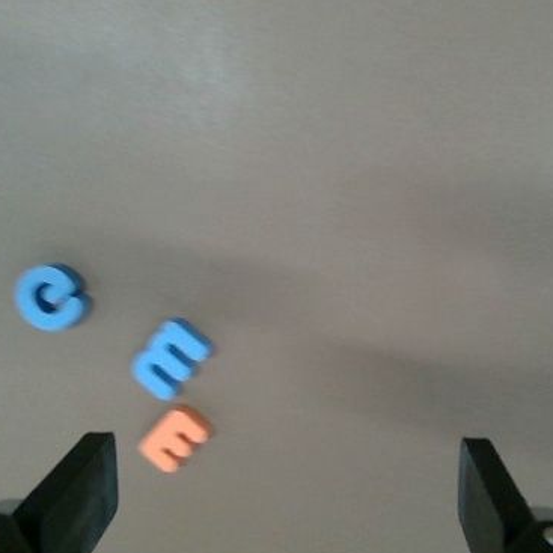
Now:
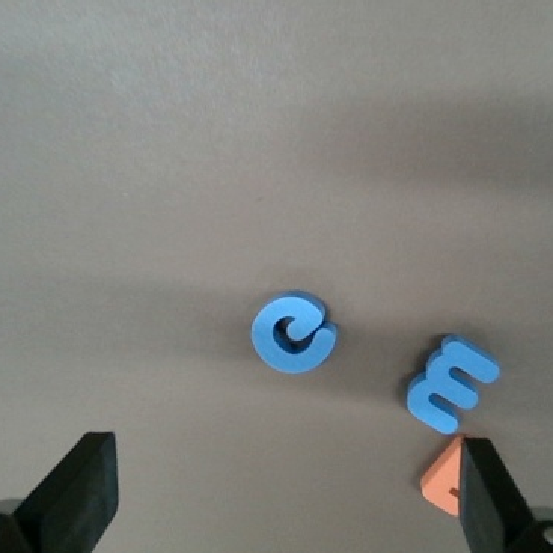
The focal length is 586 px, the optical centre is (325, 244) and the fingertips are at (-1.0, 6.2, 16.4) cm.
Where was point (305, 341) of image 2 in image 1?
[57, 305]
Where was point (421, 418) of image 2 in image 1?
[142, 383]
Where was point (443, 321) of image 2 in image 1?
[173, 306]
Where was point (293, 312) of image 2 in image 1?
[51, 280]
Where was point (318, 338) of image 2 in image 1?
[70, 304]
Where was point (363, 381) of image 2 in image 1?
[99, 346]
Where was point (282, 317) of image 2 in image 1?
[41, 282]
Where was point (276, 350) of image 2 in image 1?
[32, 307]
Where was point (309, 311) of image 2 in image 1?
[64, 281]
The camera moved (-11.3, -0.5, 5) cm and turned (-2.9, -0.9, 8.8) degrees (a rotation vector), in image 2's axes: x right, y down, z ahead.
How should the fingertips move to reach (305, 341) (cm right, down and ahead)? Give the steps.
Match in image 1: (57, 305)
Lens distortion: small
With the camera's turn undone = (57, 305) rotated by (2.9, 0.9, -8.8) degrees = (80, 314)
Disparity in x = 80 - 305 = -225 px
Pixels from centre = 80 - 325 = -245 px
Depth = (focal length * move right - pixels from centre * move ahead) / disparity = (586 * (-11.3) - (-245) * 5) / (-225) = (-6621.8 - (-1225)) / (-225) = -5396.8 / (-225) = 24.0 cm
Right of the camera = (x - centre x) * depth / focal length = (305 - 325) * 24.0 / 586 = -0.8 cm
Down from the camera = (y - centre y) * depth / focal length = (341 - 244) * 24.0 / 586 = 4.0 cm
Offset = (right, down, depth) - fingertips = (-0.8, 4.0, 24.0) - (-1.0, 6.2, 16.4) = (0.2, -2.2, 7.6) cm
Between the fingers? no
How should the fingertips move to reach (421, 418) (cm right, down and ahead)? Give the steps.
Match in image 1: (142, 383)
Lens distortion: small
With the camera's turn undone = (142, 383) rotated by (2.9, 0.9, -8.8) degrees = (175, 377)
Disparity in x = 175 - 421 = -246 px
Pixels from centre = 175 - 325 = -150 px
Depth = (focal length * move right - pixels from centre * move ahead) / disparity = (586 * (-11.3) - (-150) * 5) / (-246) = (-6621.8 - (-750)) / (-246) = -5871.8 / (-246) = 23.9 cm
Right of the camera = (x - centre x) * depth / focal length = (421 - 325) * 23.9 / 586 = 3.9 cm
Down from the camera = (y - centre y) * depth / focal length = (418 - 244) * 23.9 / 586 = 7.1 cm
Offset = (right, down, depth) - fingertips = (3.9, 7.1, 23.9) - (-1.0, 6.2, 16.4) = (4.9, 0.9, 7.5) cm
Between the fingers? no
